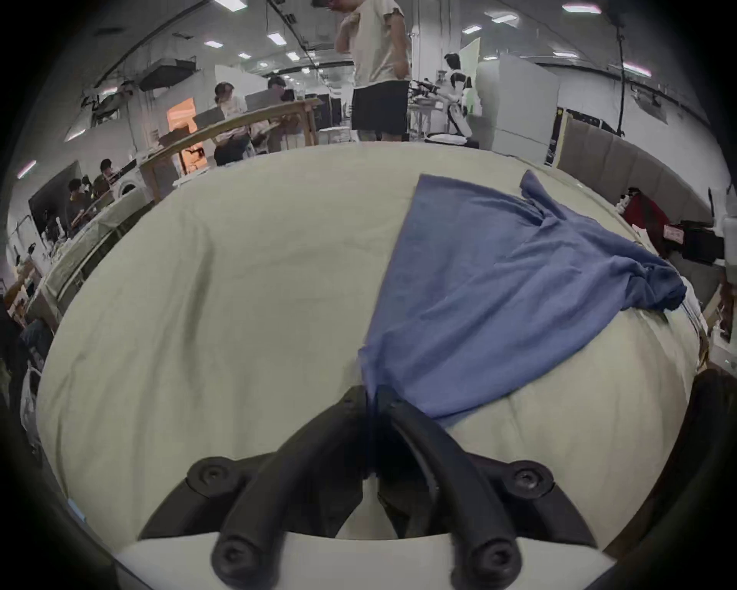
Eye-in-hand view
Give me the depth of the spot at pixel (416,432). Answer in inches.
Roughly 2.7 in.

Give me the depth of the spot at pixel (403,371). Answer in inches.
Roughly 4.8 in.

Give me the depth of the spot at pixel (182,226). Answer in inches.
Roughly 12.5 in.

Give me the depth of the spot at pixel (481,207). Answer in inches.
Roughly 11.2 in.

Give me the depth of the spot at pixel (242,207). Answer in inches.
Roughly 12.9 in.

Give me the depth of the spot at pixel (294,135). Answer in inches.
Roughly 71.4 in.

